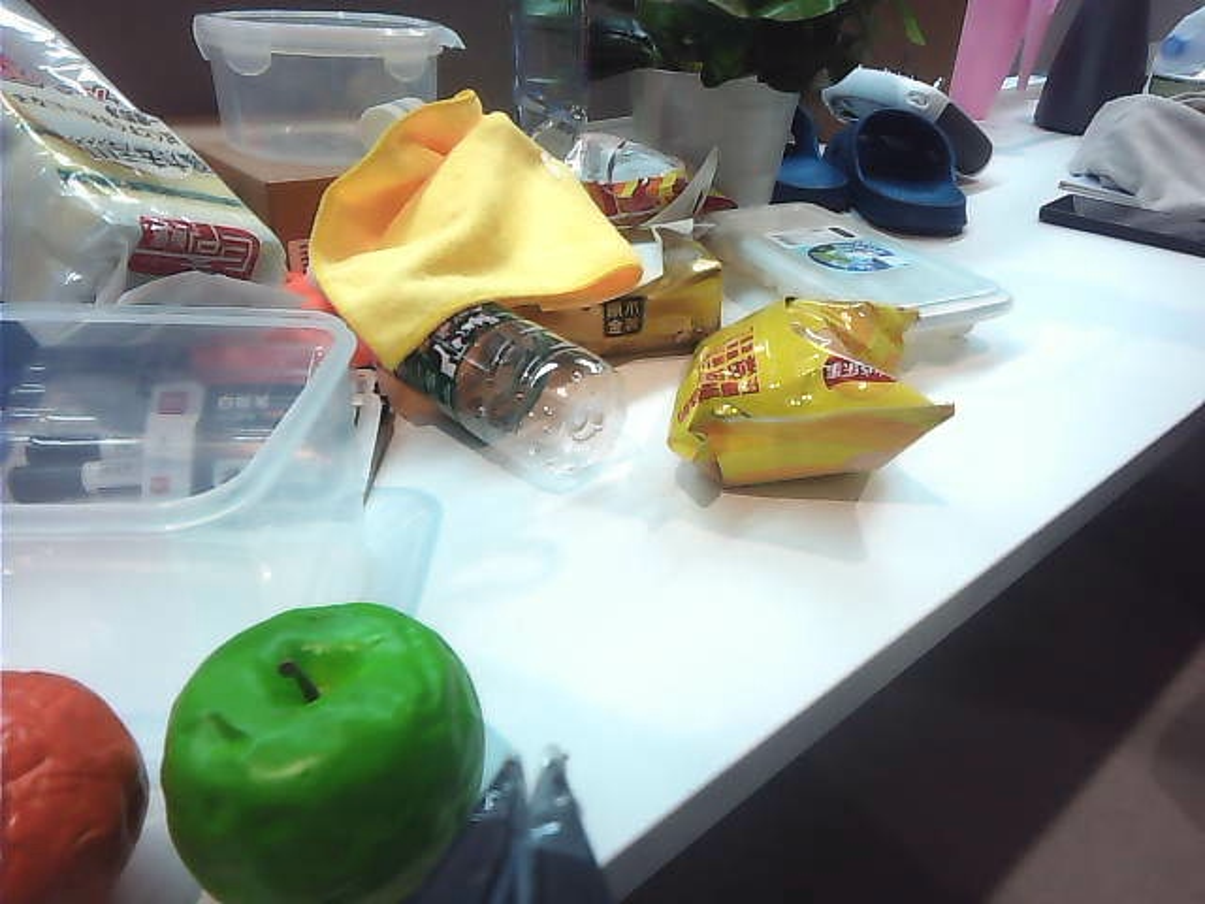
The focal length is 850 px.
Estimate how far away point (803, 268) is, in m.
0.598
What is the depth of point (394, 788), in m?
0.202
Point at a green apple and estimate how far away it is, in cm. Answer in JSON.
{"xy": [321, 756], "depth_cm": 19.6}
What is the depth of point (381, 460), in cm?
43.6
